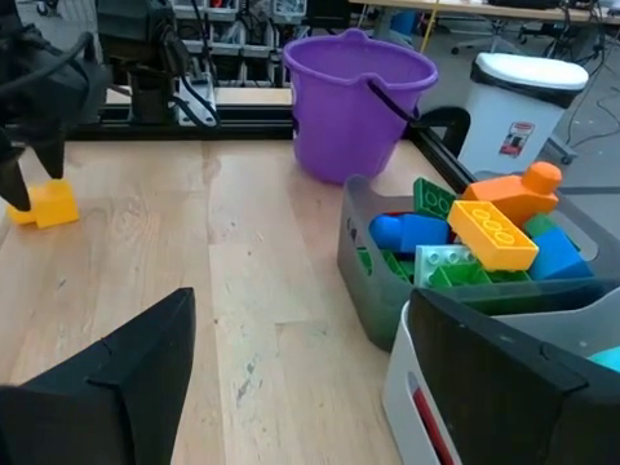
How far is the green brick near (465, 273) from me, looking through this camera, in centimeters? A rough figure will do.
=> About 29 cm from the camera.
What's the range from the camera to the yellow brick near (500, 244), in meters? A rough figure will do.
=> Roughly 0.28 m.
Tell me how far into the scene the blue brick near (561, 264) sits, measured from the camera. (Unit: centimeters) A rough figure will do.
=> Maybe 28 cm.
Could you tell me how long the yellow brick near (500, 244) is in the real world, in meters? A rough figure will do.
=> It measures roughly 0.07 m.
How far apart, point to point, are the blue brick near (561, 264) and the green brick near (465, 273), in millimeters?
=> About 62 mm.
